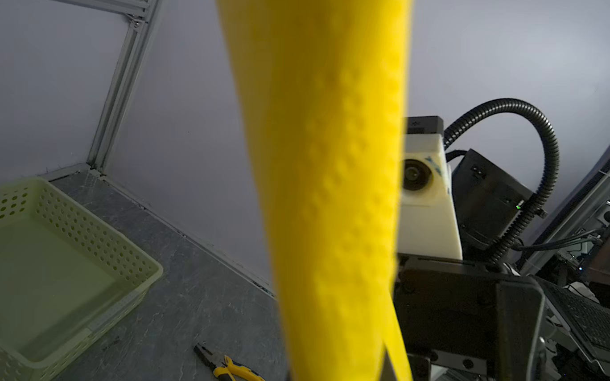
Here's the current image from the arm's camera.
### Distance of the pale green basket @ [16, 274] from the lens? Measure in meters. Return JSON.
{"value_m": 0.546}

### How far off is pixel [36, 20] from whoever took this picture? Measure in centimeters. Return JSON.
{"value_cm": 53.1}

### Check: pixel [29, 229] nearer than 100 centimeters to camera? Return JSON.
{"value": true}

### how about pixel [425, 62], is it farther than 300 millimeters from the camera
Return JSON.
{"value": true}

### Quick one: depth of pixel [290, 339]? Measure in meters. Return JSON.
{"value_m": 0.065}

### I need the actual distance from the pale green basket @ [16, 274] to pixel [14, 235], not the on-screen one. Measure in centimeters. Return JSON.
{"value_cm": 8.1}

